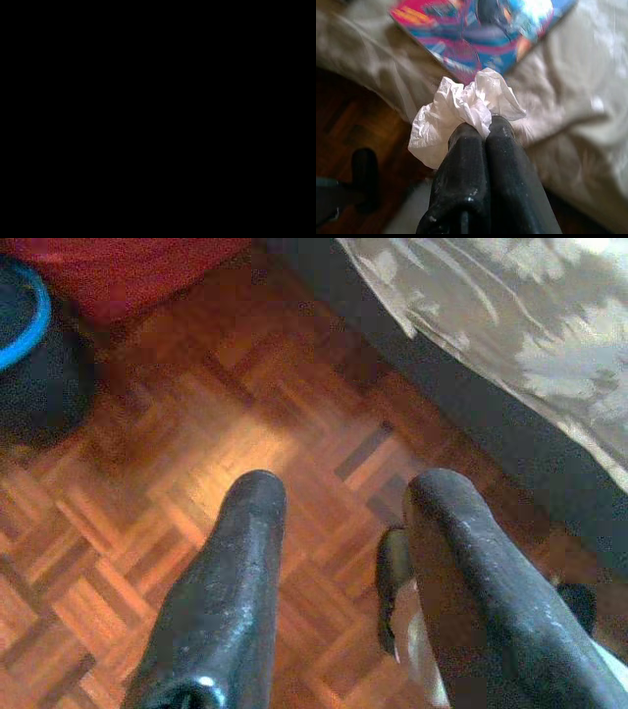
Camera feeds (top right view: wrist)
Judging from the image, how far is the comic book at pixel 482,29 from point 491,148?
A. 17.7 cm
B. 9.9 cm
A.

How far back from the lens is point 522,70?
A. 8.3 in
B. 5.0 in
A.

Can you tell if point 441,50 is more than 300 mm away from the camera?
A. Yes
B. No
B.

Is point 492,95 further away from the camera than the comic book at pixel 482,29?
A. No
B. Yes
A.

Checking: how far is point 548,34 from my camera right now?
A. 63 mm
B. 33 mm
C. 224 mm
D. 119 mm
C.

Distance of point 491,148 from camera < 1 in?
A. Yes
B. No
B.

